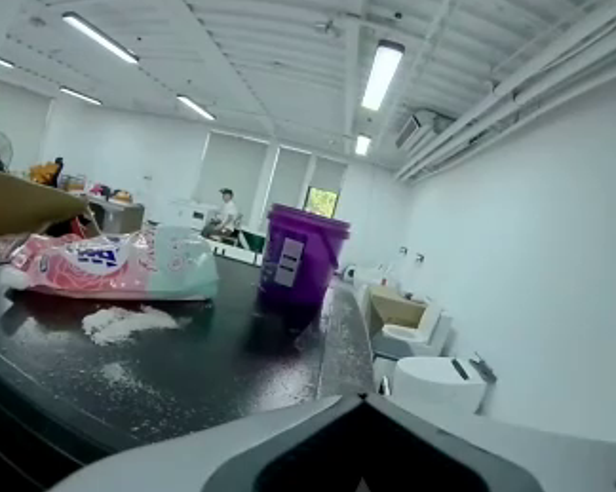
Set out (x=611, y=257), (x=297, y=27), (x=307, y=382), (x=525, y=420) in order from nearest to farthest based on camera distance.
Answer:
(x=307, y=382) → (x=611, y=257) → (x=525, y=420) → (x=297, y=27)

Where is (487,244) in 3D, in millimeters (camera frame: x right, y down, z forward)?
(1561, -24, 2215)

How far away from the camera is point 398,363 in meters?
1.848

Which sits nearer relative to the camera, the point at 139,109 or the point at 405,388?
the point at 405,388

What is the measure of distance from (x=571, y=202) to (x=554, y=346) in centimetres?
89.9

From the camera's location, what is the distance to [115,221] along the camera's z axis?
3720 millimetres

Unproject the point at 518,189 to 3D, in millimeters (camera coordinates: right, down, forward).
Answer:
(1677, -481, 1932)

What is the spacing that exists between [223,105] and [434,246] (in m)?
3.960

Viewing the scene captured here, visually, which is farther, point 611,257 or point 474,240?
point 474,240

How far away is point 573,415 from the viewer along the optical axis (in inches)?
36.88

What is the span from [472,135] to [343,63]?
1521 millimetres

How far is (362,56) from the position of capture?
2368mm

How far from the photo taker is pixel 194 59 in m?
3.356

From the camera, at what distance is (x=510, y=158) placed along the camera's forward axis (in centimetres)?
210.9

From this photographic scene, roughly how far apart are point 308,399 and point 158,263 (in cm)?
26.4

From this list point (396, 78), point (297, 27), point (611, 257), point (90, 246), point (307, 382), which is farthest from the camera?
point (396, 78)

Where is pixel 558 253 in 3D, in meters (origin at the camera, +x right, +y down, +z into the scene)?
(1.516, 0.038, 1.367)

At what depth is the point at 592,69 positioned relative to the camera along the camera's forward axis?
1.027 metres

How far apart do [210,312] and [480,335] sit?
2277 millimetres

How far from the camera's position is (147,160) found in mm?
4700

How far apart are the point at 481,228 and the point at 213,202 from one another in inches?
157.88

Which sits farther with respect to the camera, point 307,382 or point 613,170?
point 613,170

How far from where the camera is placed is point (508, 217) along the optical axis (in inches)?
78.50
